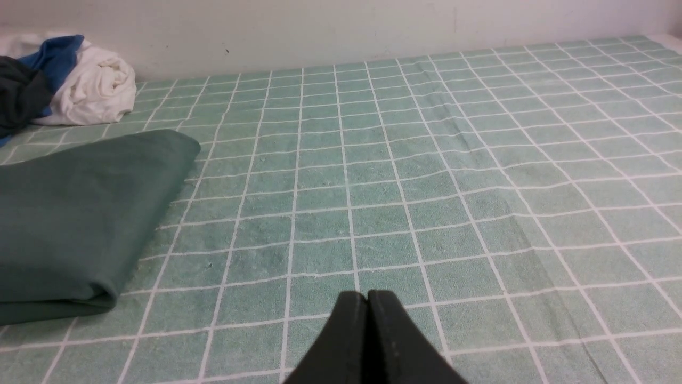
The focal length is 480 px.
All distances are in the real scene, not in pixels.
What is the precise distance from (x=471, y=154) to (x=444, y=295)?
20.0 centimetres

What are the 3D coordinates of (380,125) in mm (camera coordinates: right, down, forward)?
(33, -87, 553)

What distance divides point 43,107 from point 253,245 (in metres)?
0.429

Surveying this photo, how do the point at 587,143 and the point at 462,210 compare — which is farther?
the point at 587,143

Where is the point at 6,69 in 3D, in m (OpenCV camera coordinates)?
(-0.433, -0.166, 0.606)

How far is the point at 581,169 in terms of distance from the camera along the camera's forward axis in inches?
17.25

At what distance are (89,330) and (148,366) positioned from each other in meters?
0.059

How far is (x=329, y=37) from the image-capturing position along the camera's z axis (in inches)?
29.20

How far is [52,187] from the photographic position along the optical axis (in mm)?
396

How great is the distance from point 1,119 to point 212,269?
1.344ft

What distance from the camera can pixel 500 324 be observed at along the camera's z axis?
29.5 cm

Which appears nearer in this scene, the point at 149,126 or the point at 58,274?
the point at 58,274

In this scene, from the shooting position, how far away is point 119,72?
27.57 inches

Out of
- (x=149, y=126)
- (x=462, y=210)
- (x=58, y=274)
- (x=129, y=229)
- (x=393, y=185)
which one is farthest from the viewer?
(x=149, y=126)

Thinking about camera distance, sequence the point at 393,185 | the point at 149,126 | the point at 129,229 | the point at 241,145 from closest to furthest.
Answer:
the point at 129,229 < the point at 393,185 < the point at 241,145 < the point at 149,126

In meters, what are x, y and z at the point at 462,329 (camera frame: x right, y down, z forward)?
(0.068, 0.078, 0.295)

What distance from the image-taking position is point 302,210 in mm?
419

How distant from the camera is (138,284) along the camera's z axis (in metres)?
0.354

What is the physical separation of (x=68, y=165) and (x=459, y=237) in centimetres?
34.0

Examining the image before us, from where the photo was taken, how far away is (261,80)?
2.363 ft

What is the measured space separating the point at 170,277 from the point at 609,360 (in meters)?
0.292

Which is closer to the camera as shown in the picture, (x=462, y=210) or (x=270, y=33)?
(x=462, y=210)

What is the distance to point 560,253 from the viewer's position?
343 millimetres
